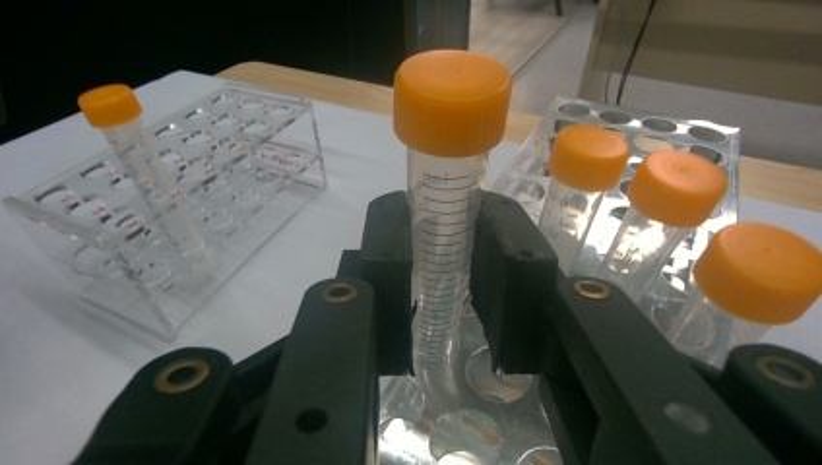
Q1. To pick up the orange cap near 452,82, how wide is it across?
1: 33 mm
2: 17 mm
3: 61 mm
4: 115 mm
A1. 2

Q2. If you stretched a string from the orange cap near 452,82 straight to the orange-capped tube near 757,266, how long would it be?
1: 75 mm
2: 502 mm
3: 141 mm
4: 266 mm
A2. 1

